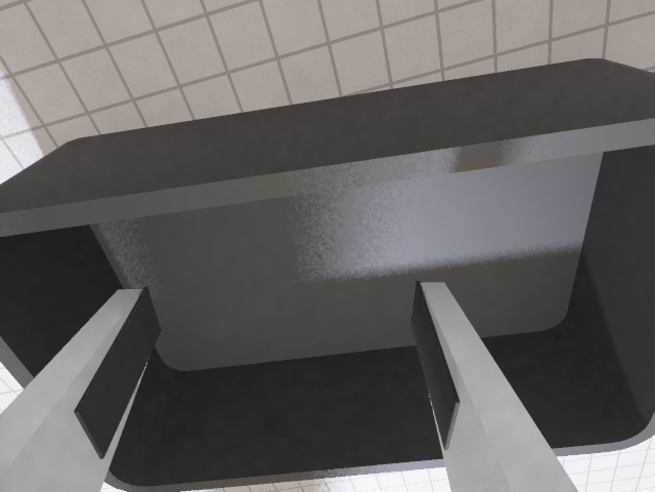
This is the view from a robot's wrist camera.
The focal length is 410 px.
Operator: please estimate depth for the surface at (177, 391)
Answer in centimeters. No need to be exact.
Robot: Its depth is about 20 cm.
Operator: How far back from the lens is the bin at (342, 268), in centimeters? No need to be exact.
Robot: It's 18 cm away.
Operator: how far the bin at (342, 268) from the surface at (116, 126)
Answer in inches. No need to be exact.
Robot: They're about 4 in apart.
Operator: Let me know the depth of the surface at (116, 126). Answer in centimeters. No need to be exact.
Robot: I'd say 15 cm.
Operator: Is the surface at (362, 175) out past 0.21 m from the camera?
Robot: no
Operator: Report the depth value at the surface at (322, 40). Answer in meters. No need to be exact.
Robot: 0.13 m or so.
